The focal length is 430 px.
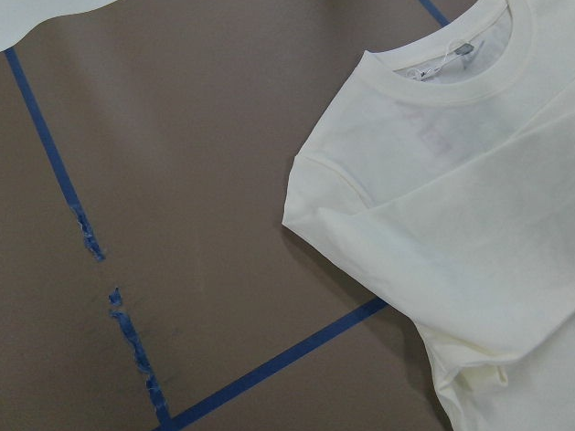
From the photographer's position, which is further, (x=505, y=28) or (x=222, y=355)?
(x=505, y=28)

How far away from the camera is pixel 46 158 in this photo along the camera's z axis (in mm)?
391

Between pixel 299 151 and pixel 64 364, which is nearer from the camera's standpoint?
pixel 64 364

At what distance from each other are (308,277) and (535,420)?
7.71 inches

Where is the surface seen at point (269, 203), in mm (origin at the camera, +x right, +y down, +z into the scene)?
(-16, -11, 371)

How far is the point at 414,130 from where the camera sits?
0.39 m

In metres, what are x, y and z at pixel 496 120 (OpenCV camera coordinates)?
(0.193, -0.087, 0.391)

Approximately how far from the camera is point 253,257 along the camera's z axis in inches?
13.96

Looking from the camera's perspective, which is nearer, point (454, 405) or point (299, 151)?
point (454, 405)

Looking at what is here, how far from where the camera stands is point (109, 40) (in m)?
0.43

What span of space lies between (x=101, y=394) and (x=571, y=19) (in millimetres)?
555

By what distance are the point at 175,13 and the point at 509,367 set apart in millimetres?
451

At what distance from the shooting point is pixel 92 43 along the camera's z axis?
0.43 m

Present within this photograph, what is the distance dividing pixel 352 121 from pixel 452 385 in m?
0.24

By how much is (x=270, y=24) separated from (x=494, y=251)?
30.6cm

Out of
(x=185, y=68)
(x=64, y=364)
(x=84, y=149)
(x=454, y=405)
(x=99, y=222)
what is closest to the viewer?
(x=454, y=405)

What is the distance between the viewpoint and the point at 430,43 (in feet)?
1.38

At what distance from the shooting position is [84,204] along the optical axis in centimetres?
37.5

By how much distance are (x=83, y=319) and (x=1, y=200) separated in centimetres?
13.8

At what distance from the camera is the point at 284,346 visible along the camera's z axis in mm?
330

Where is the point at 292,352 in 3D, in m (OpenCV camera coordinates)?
(0.004, 0.106, 0.328)

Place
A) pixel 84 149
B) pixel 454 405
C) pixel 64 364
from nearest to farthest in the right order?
pixel 454 405 < pixel 64 364 < pixel 84 149

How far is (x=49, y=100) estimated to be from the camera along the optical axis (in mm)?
412
